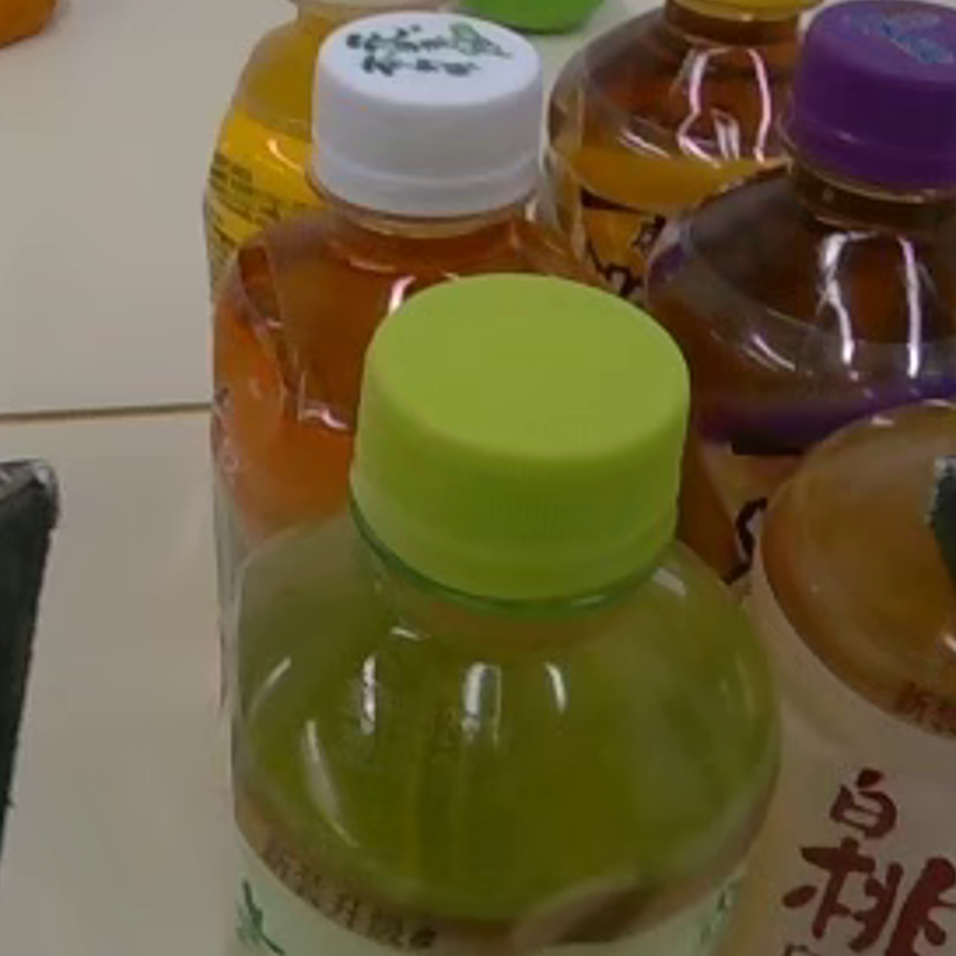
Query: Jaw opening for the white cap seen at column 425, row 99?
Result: ~2.9 cm
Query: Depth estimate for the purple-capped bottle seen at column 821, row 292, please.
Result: ~19.5 cm
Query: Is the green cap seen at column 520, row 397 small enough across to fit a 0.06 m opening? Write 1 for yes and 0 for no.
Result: 1
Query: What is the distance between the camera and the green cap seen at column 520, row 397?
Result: ~12.2 cm
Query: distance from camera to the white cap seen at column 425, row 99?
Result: ~17.0 cm
